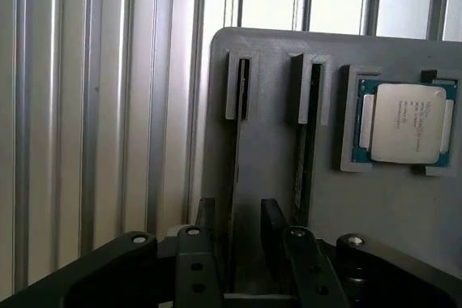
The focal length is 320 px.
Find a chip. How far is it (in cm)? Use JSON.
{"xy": [407, 122], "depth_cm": 16.7}
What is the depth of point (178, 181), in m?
0.190
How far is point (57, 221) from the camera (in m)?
0.192
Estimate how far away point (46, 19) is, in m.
0.184
